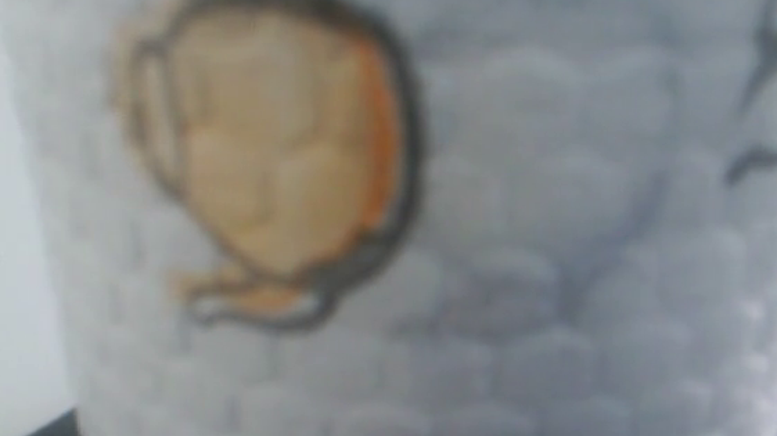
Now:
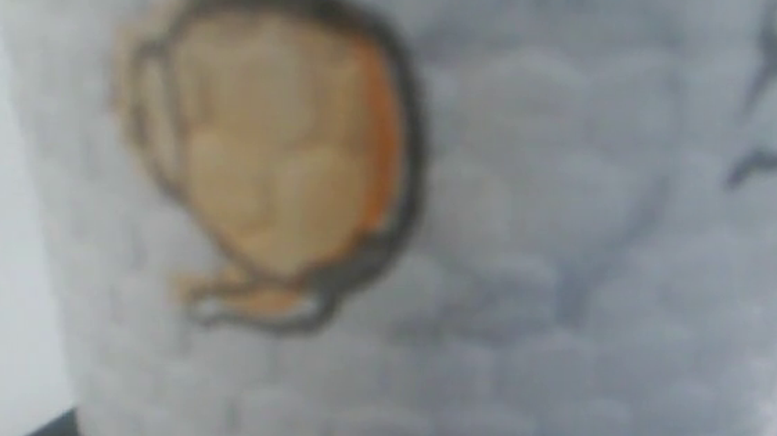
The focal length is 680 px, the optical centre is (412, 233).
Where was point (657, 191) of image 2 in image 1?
moved
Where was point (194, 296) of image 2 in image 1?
moved
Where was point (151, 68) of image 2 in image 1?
moved
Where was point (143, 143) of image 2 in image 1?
moved
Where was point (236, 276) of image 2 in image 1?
moved
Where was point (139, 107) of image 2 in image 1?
moved
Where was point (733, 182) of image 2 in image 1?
moved
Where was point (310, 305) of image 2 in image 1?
moved
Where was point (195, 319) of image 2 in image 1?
moved
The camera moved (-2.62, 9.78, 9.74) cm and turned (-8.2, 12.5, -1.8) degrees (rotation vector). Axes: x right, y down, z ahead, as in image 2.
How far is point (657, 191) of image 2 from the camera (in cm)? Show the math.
Same point in image 1: it moved, so can't triangulate
Estimated depth ≈ 5.0 cm
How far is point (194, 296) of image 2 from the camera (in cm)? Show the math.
Same point in image 1: it moved, so can't triangulate
Estimated depth ≈ 5.4 cm
